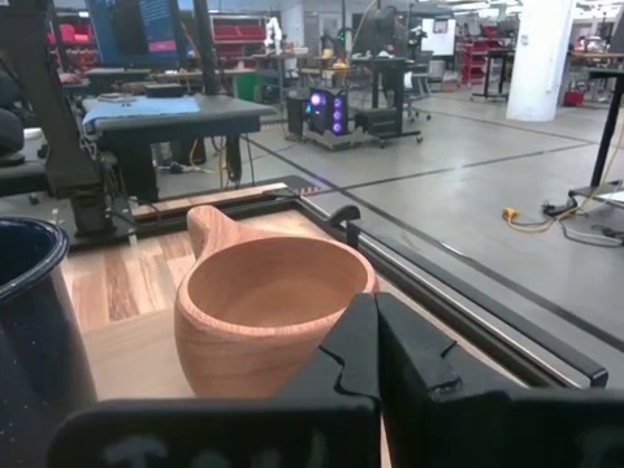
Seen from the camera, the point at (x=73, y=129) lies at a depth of 0.60 m.
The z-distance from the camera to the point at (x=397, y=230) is 2.61 m.
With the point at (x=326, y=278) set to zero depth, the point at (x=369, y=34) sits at 4.08 m.
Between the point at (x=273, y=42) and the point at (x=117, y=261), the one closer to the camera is the point at (x=117, y=261).
